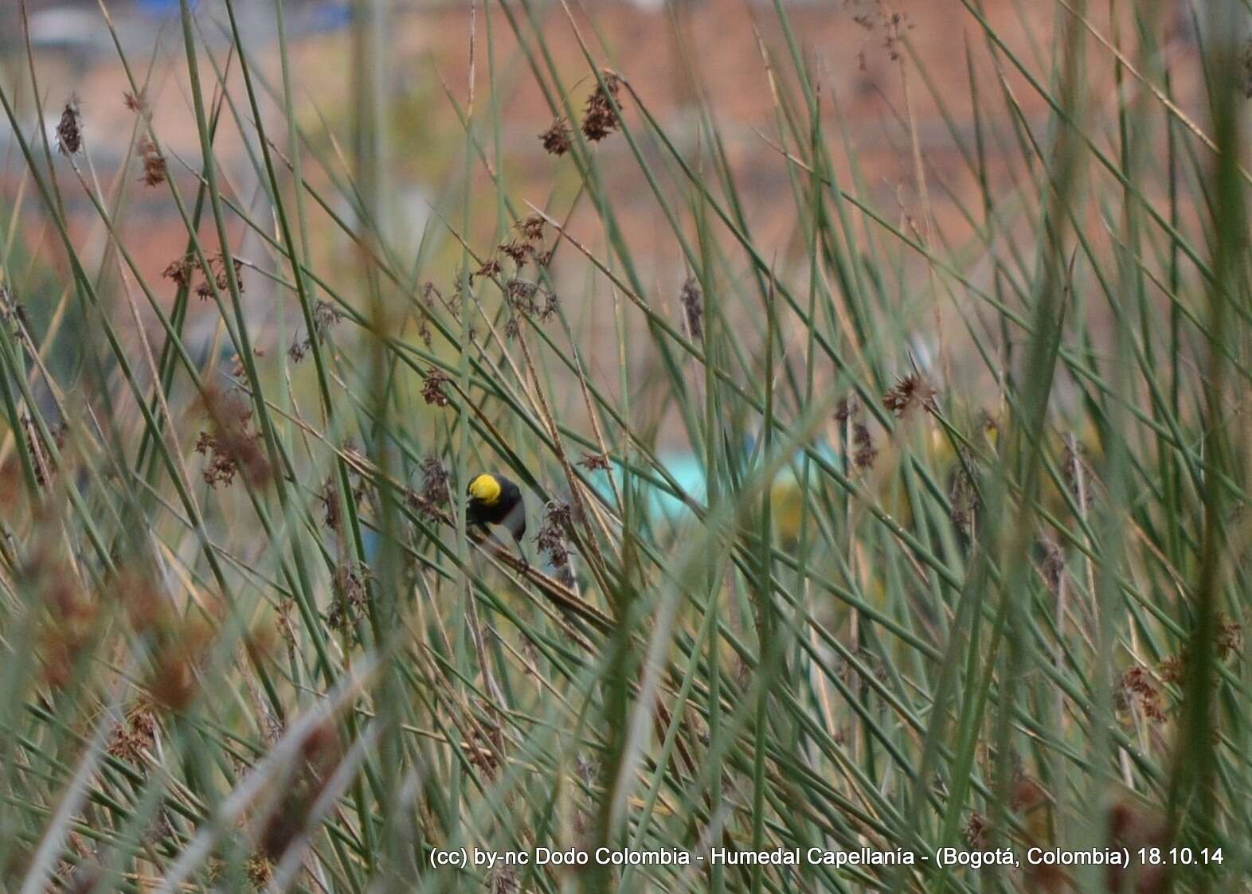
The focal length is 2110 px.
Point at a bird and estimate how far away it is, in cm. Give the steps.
Pixel: (497, 506)
Opposite edges: (475, 478), (529, 564)
Size in the image = √((529 - 475)² + (564 - 478)²) = 102 px
True size ≈ 10.5 cm
Distance = focal length × true size / size in the image = 2110 × 10.5 / 102 = 217.2 cm
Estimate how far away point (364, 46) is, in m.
1.320
